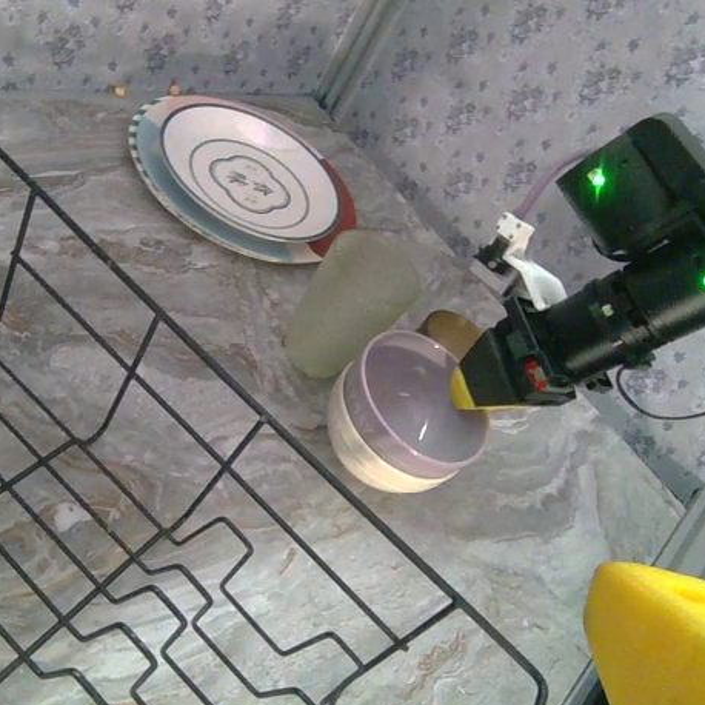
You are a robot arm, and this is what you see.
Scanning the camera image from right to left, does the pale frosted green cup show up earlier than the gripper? Yes
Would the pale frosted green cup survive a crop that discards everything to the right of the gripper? No
